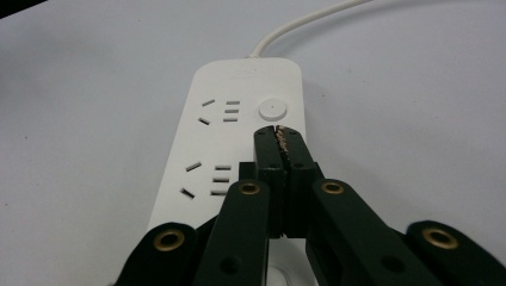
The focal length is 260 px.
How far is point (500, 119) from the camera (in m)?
0.15
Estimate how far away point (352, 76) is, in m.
0.19
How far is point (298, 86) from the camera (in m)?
0.14
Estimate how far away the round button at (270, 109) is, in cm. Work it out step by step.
Real size ≈ 1.3 cm
Edges: (259, 109), (285, 109)
Apparent size = 285 − 259 = 26 px
Depth = focal length × real size ÷ apparent size = 260 × 1.3 ÷ 26 = 13.0 cm
